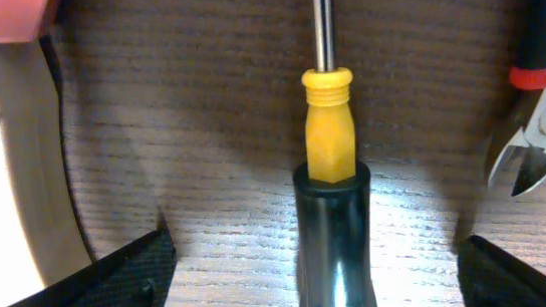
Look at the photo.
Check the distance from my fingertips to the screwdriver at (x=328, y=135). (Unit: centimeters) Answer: Around 4.1 cm, I'd say.
